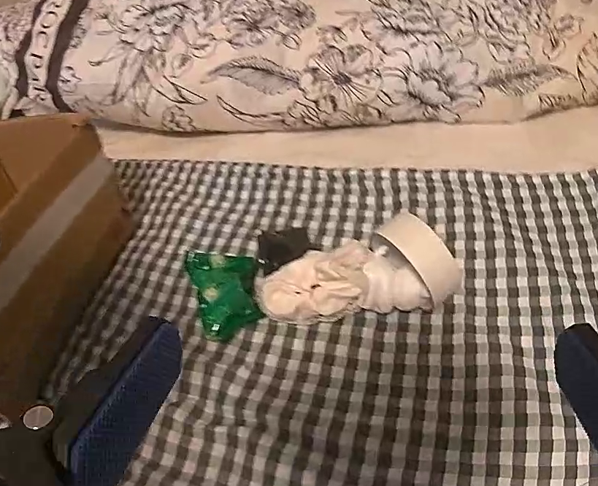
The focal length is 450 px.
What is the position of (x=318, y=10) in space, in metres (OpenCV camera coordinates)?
(0.019, -0.310, 0.549)

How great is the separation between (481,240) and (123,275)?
1.194 feet

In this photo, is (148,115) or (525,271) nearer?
(525,271)

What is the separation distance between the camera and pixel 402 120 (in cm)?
55.6

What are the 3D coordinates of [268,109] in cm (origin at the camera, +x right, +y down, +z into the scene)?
(-4.2, -17.0, 56.4)

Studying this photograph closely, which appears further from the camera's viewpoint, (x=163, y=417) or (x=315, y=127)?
(x=315, y=127)

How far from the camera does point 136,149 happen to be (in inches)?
25.03

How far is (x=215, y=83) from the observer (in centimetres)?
56.1

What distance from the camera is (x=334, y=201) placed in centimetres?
48.0

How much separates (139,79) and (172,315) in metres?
0.35

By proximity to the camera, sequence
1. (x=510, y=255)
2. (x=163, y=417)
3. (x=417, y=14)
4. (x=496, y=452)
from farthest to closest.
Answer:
1. (x=417, y=14)
2. (x=510, y=255)
3. (x=163, y=417)
4. (x=496, y=452)

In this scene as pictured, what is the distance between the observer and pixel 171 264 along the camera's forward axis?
0.46 metres

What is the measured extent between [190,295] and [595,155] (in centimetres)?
48.7

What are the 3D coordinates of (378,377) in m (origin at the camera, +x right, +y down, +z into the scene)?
(0.059, 0.105, 0.335)

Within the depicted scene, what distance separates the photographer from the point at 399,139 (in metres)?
0.55

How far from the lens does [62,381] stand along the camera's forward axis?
365 mm

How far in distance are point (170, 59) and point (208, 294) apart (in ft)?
1.19

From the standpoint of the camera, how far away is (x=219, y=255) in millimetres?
407

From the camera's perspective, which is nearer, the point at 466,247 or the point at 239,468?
the point at 239,468

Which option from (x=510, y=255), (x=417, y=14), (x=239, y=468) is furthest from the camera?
(x=417, y=14)

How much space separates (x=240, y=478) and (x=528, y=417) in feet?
0.69

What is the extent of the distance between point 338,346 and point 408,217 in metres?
0.12

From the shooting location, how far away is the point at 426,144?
528 millimetres
